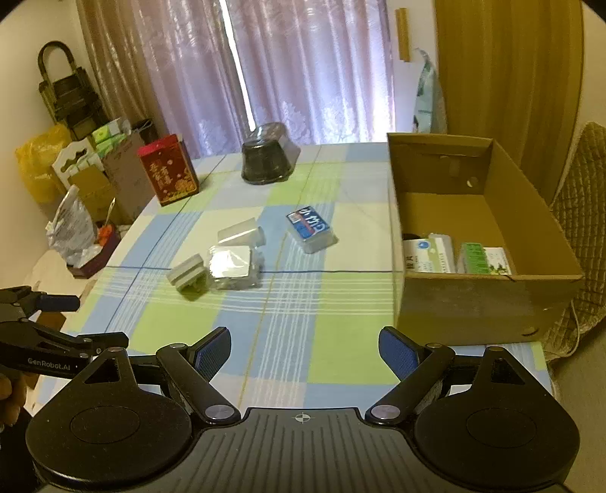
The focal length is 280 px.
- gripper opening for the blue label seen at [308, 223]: 4.8 cm
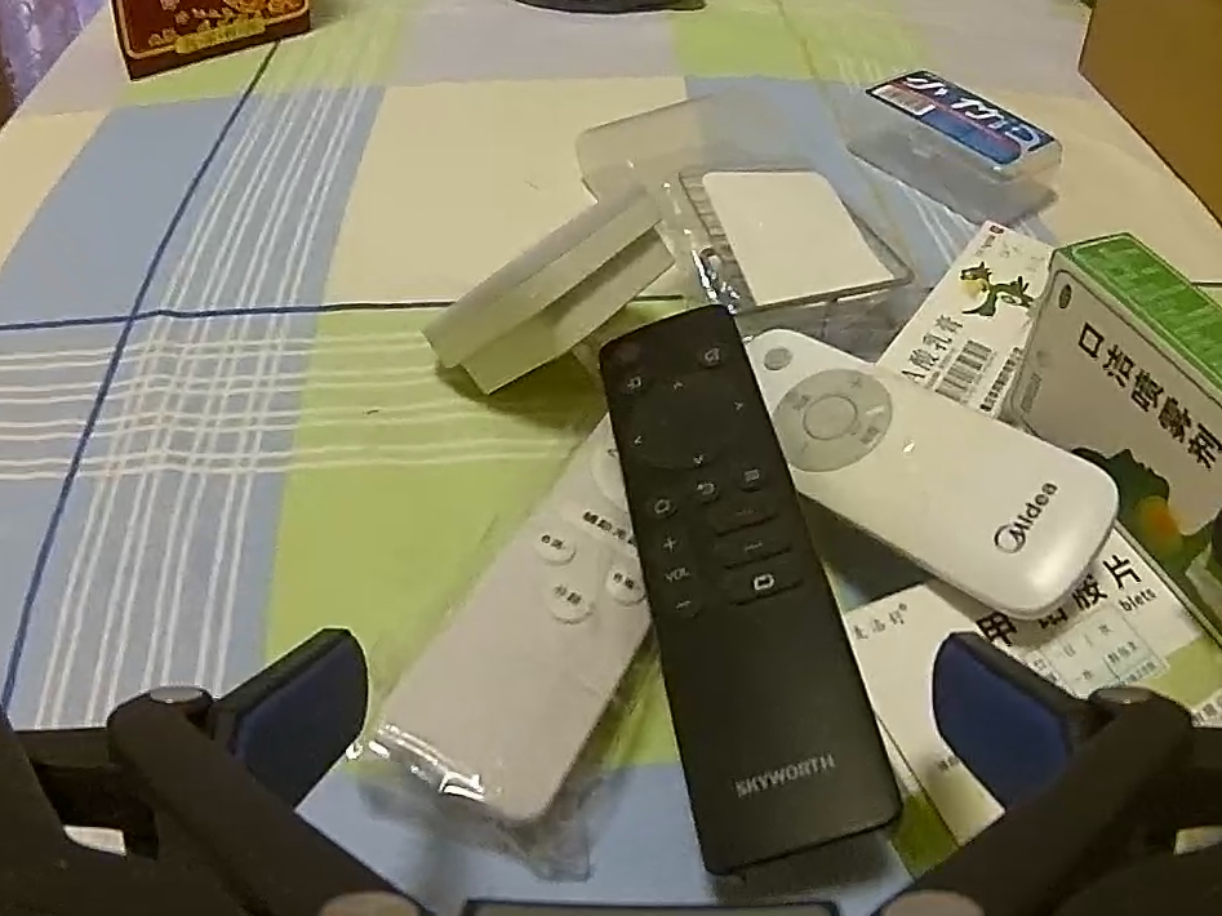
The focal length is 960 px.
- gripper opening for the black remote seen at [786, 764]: 3.8 cm
